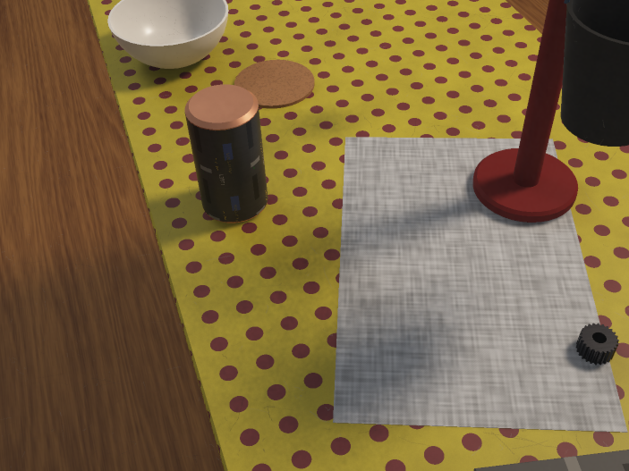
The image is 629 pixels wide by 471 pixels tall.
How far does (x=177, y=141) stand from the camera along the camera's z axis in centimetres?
84.2

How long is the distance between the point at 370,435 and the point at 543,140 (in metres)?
0.32

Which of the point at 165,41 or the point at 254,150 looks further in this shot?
the point at 165,41

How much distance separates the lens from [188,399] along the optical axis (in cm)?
145.2

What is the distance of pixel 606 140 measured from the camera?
525mm

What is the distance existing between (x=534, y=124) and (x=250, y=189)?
0.27 meters

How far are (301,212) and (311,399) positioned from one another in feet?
0.71

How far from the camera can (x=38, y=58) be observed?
2.31m

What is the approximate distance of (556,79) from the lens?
66.2cm

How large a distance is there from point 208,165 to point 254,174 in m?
0.04

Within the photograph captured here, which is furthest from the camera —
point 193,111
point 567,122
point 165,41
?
point 165,41

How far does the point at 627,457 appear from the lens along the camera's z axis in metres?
0.52

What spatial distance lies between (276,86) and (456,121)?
21.5 centimetres

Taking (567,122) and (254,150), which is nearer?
(567,122)

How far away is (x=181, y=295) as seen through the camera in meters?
0.69

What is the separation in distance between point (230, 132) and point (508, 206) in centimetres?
27.5

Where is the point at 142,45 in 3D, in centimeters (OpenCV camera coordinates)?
(-19.7, -21.9, 87.8)

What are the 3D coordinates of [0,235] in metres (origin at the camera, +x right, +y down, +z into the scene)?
(-0.732, 0.000, 1.779)

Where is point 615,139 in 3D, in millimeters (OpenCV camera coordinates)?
(205, -65, 522)

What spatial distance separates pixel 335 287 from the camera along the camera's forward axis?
68.7 centimetres

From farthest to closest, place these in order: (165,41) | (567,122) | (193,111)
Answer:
(165,41) → (193,111) → (567,122)

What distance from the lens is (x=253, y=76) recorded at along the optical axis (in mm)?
919
